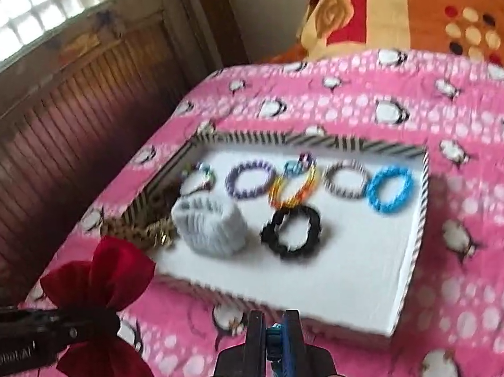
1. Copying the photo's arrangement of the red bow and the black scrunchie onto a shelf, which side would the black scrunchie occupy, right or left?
right
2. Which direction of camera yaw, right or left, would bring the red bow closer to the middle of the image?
left
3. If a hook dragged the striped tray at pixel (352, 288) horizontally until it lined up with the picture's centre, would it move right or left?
left
